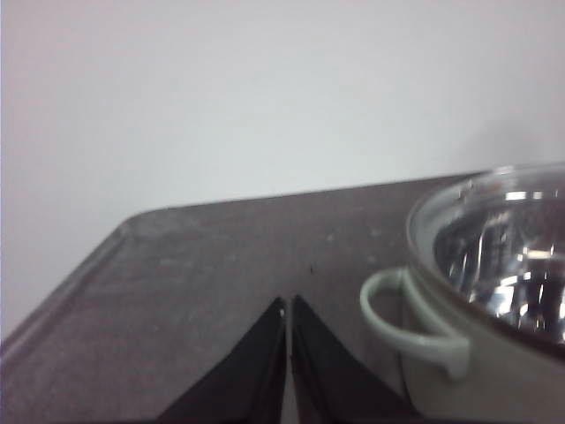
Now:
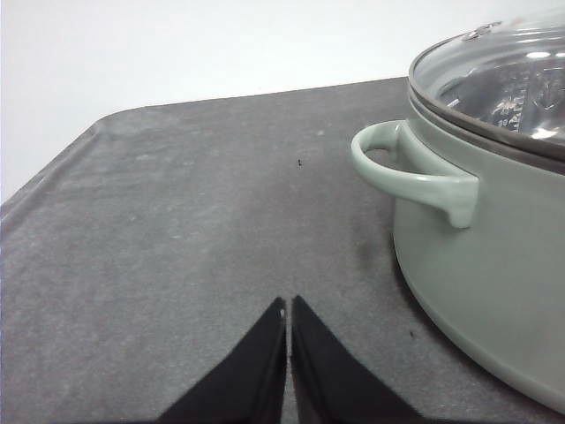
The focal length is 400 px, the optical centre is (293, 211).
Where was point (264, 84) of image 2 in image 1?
[277, 187]
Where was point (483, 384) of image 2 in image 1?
out of view
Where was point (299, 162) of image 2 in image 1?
[311, 269]
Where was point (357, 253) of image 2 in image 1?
hidden
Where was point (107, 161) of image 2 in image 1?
[132, 265]
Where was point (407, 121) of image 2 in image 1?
[408, 270]
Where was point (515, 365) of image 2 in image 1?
out of view
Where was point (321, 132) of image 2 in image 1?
[331, 237]
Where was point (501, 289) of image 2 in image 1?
out of view
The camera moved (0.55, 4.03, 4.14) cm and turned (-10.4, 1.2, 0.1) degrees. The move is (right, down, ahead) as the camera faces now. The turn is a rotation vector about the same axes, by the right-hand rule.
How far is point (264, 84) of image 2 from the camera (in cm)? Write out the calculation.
Same point in image 1: (277, 187)
Lens distortion: small
Without the rotation = (277, 187) rotated by (10.4, -1.2, -0.1) degrees = (268, 112)
Parallax in y = 112 - 84 = 28 px
Pixels from centre = 112 - 211 = -99 px
Depth = (focal length * move down - pixels from centre * move ahead) / parallax = (400 * 4.03 - (-99) * 4.14) / 28 = (1612 - (-409.86)) / 28 = 2021.86 / 28 = 72.2 cm
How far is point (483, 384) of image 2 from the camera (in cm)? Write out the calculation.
Same point in image 1: out of view, so can't triangulate
Depth ~ 22.2 cm
